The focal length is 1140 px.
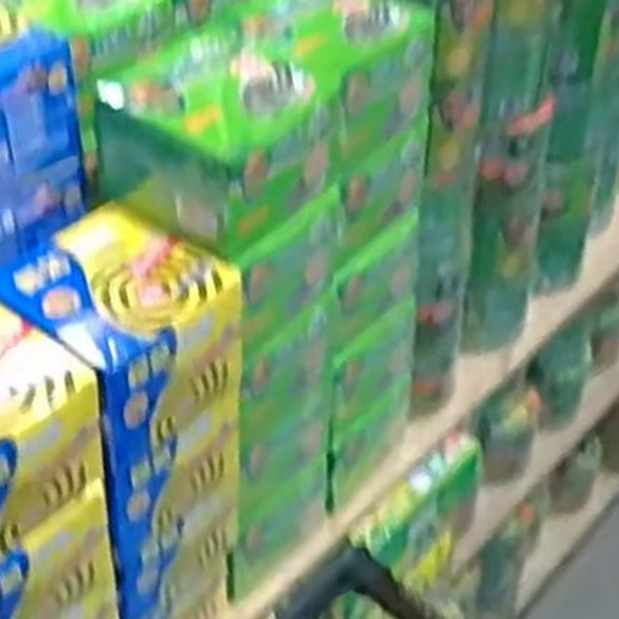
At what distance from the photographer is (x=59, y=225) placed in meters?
0.886

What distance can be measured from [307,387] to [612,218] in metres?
0.779

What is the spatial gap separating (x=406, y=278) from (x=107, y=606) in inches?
17.19

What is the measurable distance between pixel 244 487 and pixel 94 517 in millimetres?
238

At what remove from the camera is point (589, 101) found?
4.486 ft

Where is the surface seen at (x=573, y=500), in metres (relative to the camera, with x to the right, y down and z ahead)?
(0.477, 0.344, 2.167)

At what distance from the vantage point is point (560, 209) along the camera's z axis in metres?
1.448

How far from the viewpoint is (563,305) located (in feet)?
5.138

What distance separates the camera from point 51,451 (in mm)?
744

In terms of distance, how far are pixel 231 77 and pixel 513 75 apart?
0.426 m

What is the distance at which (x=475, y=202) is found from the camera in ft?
4.005

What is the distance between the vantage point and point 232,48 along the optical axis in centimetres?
88.9

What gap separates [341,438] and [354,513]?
134mm

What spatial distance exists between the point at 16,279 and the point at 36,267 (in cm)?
2.2

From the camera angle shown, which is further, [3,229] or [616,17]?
[616,17]

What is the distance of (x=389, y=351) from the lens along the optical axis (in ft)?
3.871

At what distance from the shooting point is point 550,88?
125.8cm

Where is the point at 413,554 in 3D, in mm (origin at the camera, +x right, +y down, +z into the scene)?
(124, 298, 1437)

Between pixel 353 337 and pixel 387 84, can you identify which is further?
pixel 353 337

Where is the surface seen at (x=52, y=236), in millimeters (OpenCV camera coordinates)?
(-201, -57, 874)

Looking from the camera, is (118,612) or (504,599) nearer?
(118,612)

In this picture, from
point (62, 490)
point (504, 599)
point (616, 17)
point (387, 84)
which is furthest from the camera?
point (504, 599)

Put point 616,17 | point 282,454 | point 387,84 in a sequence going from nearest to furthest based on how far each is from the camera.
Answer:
point 387,84
point 282,454
point 616,17
